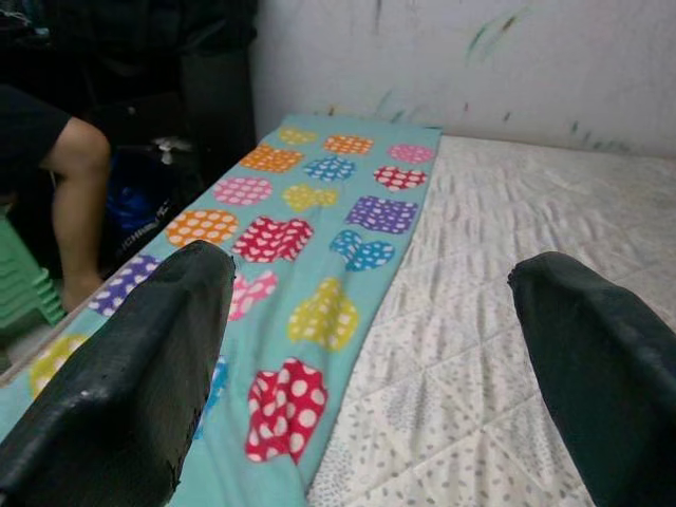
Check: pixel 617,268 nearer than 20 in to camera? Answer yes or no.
no
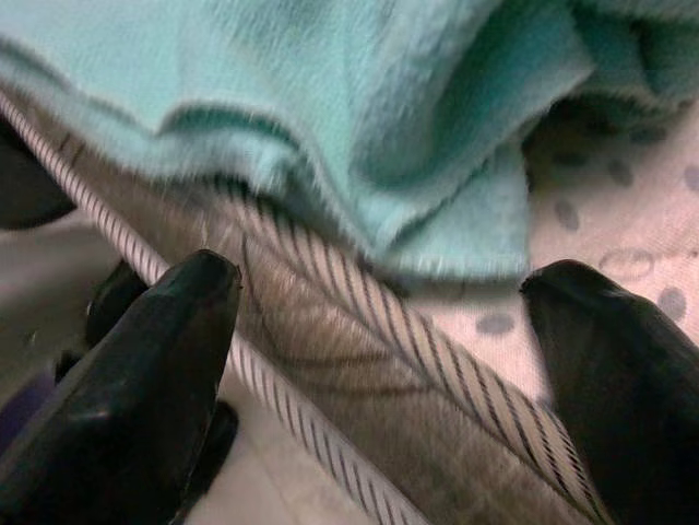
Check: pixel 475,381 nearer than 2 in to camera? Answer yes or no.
no
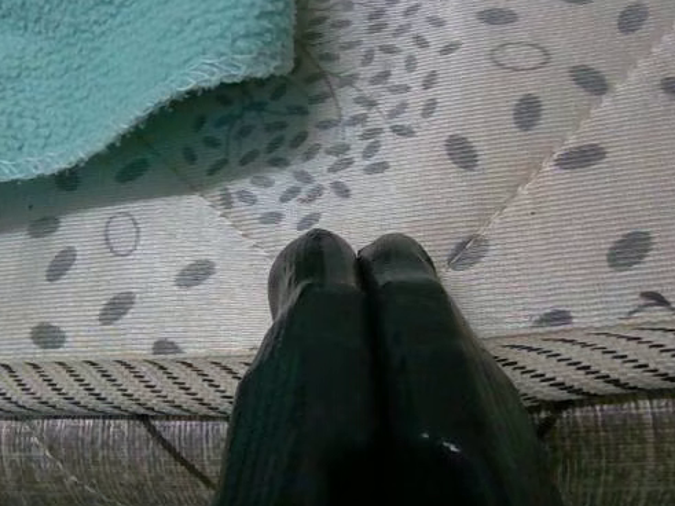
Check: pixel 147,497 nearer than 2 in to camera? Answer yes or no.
no
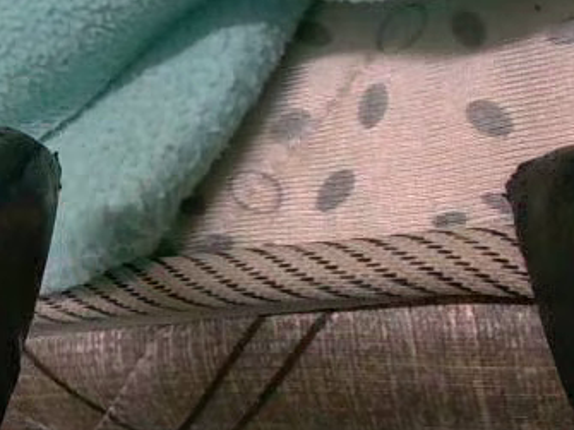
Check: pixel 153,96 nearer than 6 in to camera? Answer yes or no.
yes
